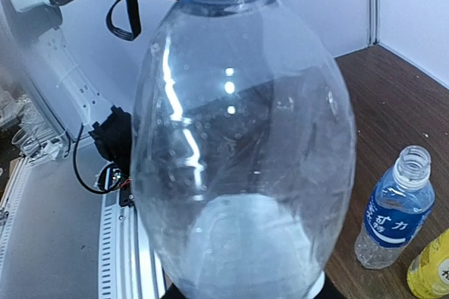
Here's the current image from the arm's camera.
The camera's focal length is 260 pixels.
Q: Along the direction of approach, how far does the yellow-orange bottle lie ahead of the tips (centimetres)?
A: 4.4 centimetres.
Q: Aligning with the yellow-orange bottle. Lateral correction? Vertical correction (centimetres)?
A: Right by 19.2 centimetres, then down by 12.3 centimetres.
Q: Is the blue label further left than the gripper is?
A: No.
